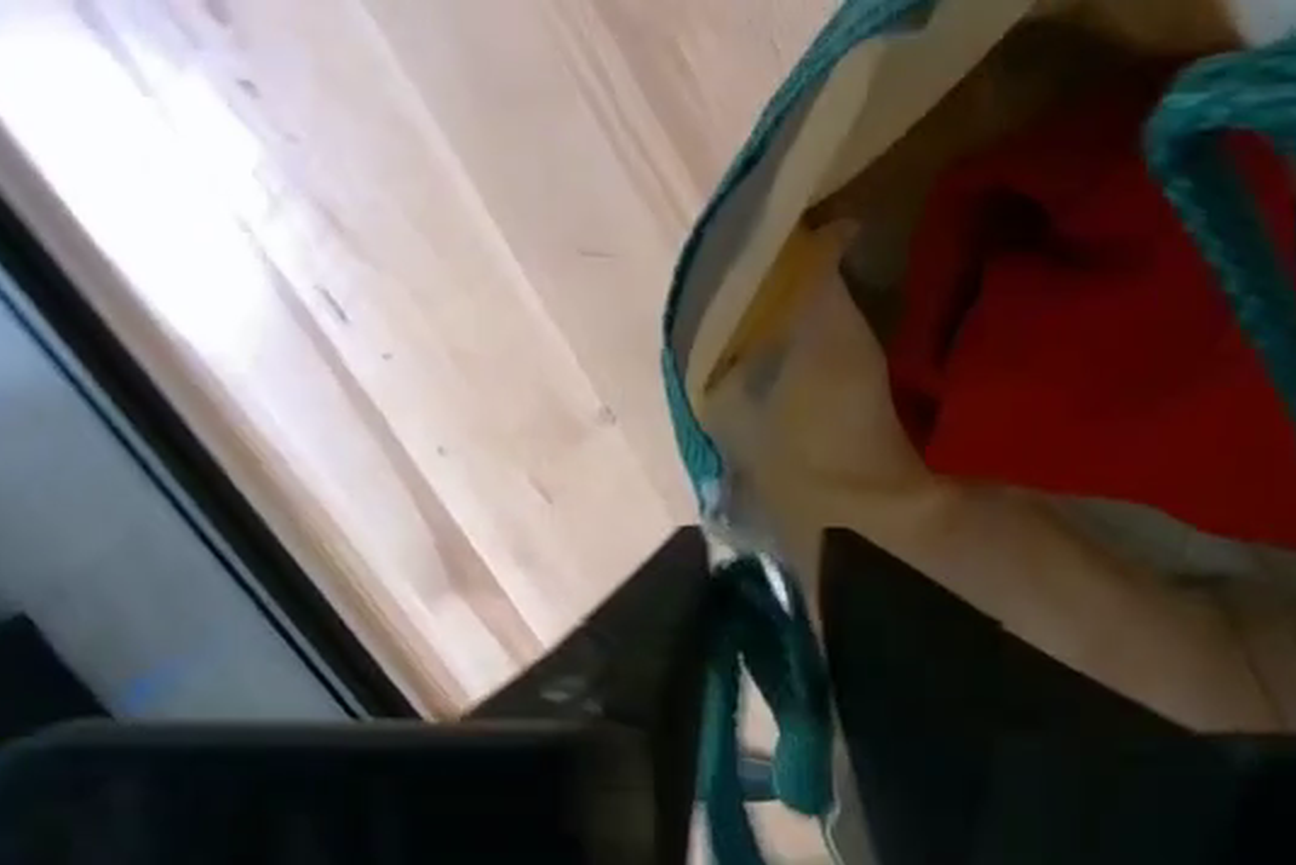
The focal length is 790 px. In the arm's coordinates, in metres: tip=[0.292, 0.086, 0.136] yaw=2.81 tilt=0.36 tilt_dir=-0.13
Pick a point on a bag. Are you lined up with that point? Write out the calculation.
Bag: at (1243, 631)
Where the gripper would land: (769, 579)
Offset right in the image ≈ 0.104 m
Offset up in the image ≈ -0.074 m
Image right, in the arm's axes = (cos(yaw), sin(yaw)) = (cos(2.81), sin(2.81)) = (-0.946, 0.326)
Image up, in the arm's axes = (-sin(yaw), cos(yaw)) = (-0.326, -0.946)
Move = offset right * image right + offset up * image up = 0.104 * (-0.946, 0.326) + (-0.074) * (-0.326, -0.946) = (-0.074, 0.104) m
Target = tip + move = (0.292, 0.086) + (-0.074, 0.104) = (0.218, 0.190) m
Length of the move = sqrt((-0.074)^2 + 0.104^2) = 0.128 m
Lined up (within 0.02 m)? 0.128 >= 0.02, so no
